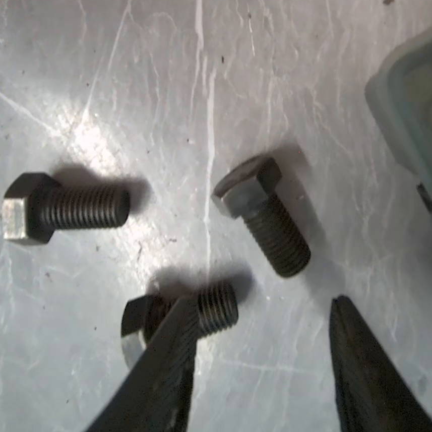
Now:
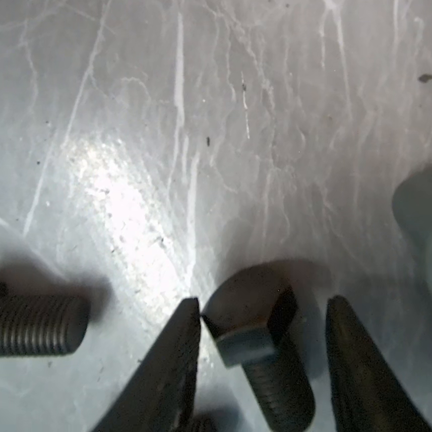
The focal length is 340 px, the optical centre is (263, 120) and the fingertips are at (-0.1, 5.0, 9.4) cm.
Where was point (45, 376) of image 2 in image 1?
[93, 259]
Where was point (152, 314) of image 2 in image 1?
[181, 200]
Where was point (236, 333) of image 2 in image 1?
[234, 188]
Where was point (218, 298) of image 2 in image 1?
[228, 176]
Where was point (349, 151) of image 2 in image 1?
[332, 61]
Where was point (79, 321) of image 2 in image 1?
[124, 204]
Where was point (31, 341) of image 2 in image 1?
[89, 215]
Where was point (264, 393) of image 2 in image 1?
[263, 236]
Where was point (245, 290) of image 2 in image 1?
[246, 166]
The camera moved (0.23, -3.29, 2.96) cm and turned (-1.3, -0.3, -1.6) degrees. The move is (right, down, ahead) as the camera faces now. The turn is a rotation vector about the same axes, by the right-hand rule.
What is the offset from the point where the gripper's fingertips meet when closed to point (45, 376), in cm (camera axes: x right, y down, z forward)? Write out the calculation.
Match in image 1: (93, 259)
Lens distortion: small
Without the rotation = (93, 259) rotated by (1.3, 0.3, 1.6) degrees = (93, 245)
Disparity in y = 245 - 376 = -131 px
Pixels from centre = 245 - 120 = 125 px
Depth = (focal length * move down - pixels from centre * move ahead) / disparity = (340 * (-3.29) - 125 * 2.96) / (-131) = (-1118.6 - 370) / (-131) = -1488.6 / (-131) = 11.4 cm
Right of the camera ~ -7.3 cm
Down from the camera ~ 8.1 cm
From the fingertips = (right, down, depth) - fingertips = (-7.3, 8.1, 11.4) - (-0.1, 5.0, 9.4) = (-7.2, 3.1, 2.0) cm
Between the fingers? no
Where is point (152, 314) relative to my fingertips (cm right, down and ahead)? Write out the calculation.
Match in image 1: (181, 200)
Lens distortion: small
Without the rotation = (181, 200) rotated by (1.3, 0.3, 1.6) degrees = (181, 190)
Disparity in y = 190 - 314 = -124 px
Pixels from centre = 190 - 120 = 70 px
Depth = (focal length * move down - pixels from centre * move ahead) / disparity = (340 * (-3.29) - 70 * 2.96) / (-124) = (-1118.6 - 207.2) / (-124) = -1325.8 / (-124) = 10.7 cm
Right of the camera ~ -3.5 cm
Down from the camera ~ 5.7 cm
From the fingertips = (right, down, depth) - fingertips = (-3.5, 5.7, 10.7) - (-0.1, 5.0, 9.4) = (-3.4, 0.7, 1.3) cm
Between the fingers? maybe
